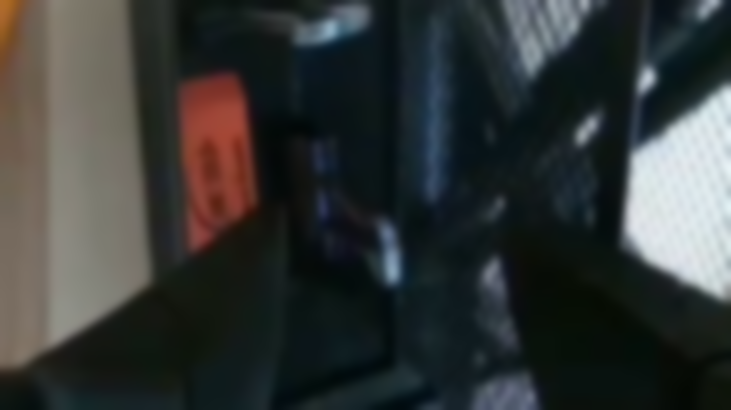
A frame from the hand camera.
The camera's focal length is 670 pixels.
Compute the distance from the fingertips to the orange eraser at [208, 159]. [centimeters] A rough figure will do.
Looks like 7 cm.
